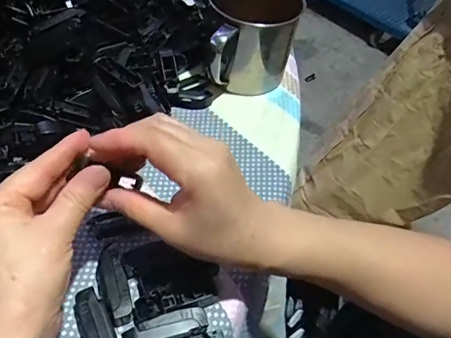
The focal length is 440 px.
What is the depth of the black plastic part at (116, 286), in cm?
30.8
